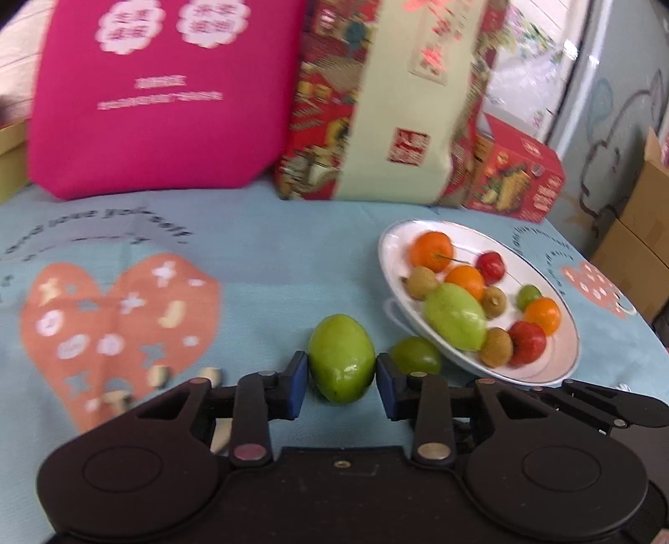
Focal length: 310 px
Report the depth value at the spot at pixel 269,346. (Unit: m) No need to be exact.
0.17 meters
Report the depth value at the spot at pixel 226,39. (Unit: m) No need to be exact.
0.22 meters
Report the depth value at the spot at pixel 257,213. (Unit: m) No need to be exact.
0.29 meters
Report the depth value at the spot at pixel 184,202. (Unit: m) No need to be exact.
0.27 meters
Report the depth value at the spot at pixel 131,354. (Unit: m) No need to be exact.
0.14 meters
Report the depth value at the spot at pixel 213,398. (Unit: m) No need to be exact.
0.09 meters
